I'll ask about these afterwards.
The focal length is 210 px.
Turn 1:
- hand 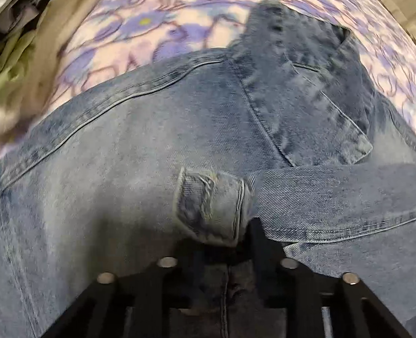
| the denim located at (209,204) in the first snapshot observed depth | 9.9 cm |
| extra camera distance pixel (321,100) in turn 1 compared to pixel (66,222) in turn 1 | 4.0 cm |
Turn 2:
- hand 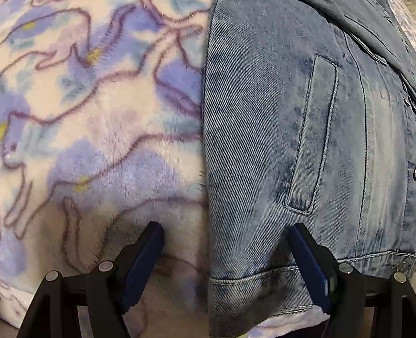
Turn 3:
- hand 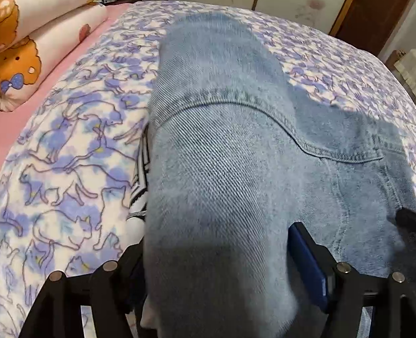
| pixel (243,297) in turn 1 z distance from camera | 10.1 cm |
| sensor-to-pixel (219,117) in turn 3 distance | 9.7 cm |
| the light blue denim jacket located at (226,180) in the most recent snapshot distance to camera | 8.4 cm |
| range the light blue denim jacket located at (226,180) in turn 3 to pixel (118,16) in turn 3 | 95.1 cm |
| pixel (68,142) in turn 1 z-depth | 10.3 cm |
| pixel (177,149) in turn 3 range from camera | 9.3 cm |
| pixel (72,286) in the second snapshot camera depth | 6.4 cm |
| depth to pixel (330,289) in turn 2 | 6.3 cm |
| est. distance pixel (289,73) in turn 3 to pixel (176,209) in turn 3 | 57.5 cm |
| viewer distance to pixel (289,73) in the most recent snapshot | 51.3 cm |
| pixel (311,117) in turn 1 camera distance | 13.0 cm |
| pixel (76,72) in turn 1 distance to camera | 12.8 cm |
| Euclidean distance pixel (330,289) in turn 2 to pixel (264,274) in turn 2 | 5.8 cm |
